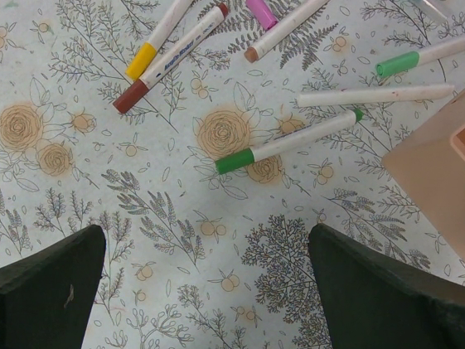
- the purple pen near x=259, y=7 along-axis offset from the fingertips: 21.7 cm
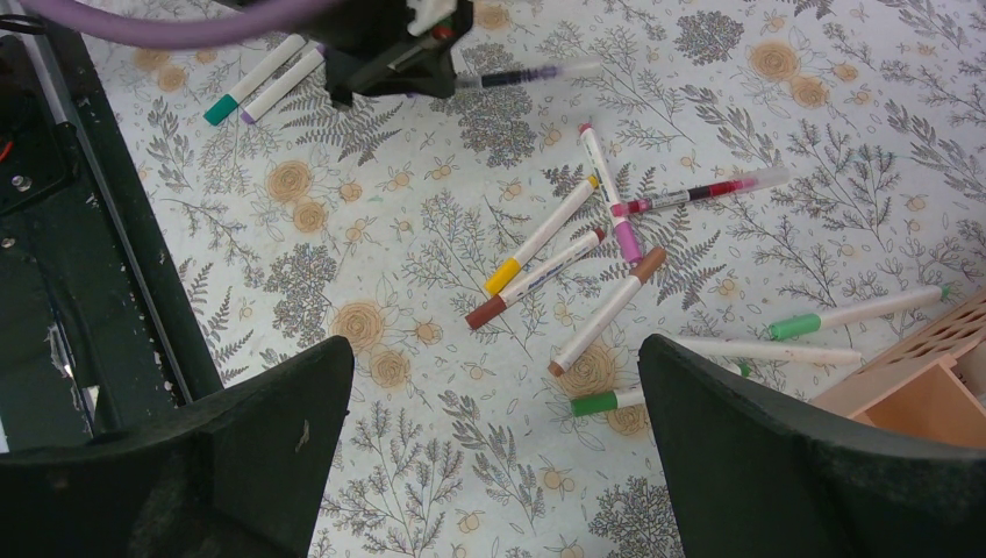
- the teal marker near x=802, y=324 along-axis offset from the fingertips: 12.0 cm
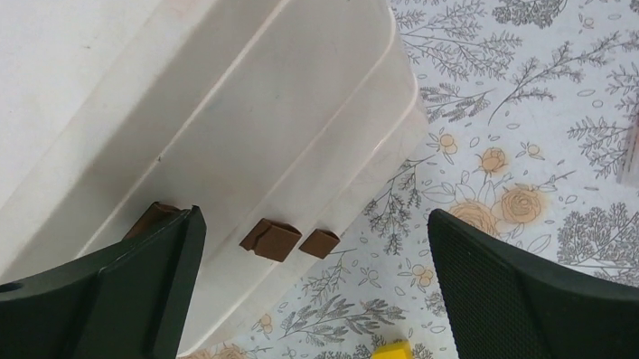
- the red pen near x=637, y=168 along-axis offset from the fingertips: 8.6 cm
